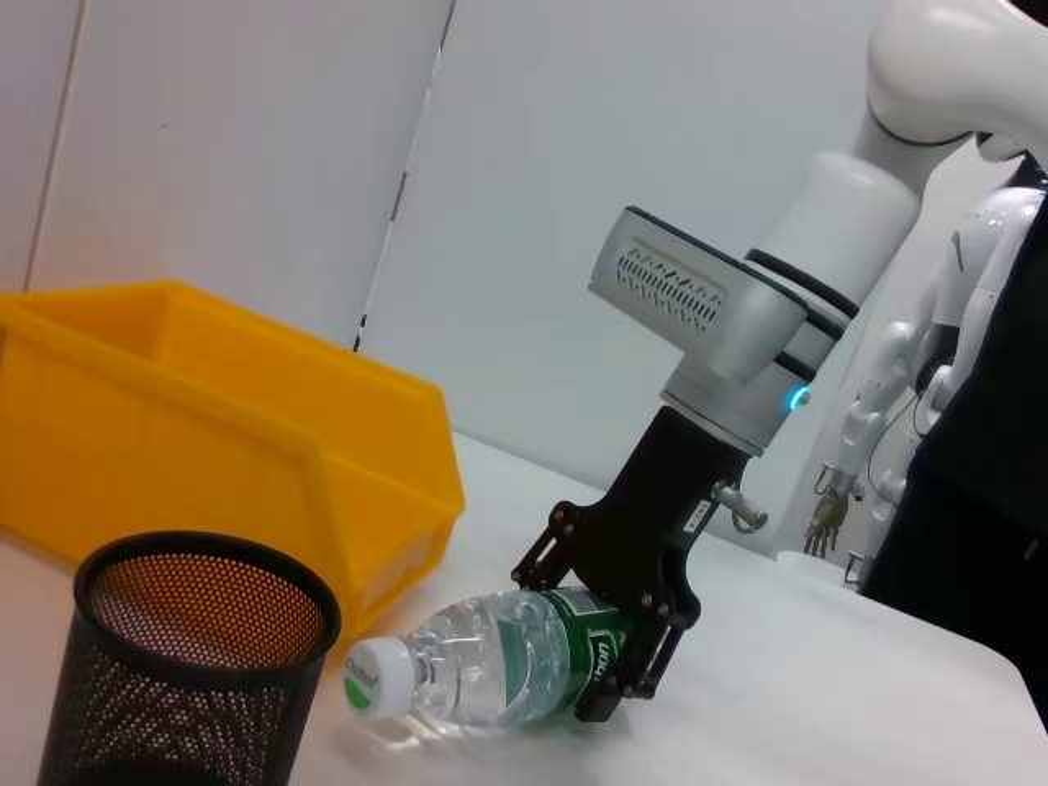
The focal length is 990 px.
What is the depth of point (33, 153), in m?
0.461
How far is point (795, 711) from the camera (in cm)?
59.2
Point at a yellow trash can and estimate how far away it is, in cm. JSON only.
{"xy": [166, 408], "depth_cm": 45.3}
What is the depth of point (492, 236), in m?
0.849
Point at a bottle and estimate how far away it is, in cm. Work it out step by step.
Location: (508, 659)
Edges: (479, 599), (495, 724)
Size in pixels = sqrt((495 - 479)^2 + (724 - 599)^2) = 126 px
Actual size ≈ 5.2 cm
Depth = focal length * actual size / size in pixels = 990 * 5.2 / 126 = 40.9 cm
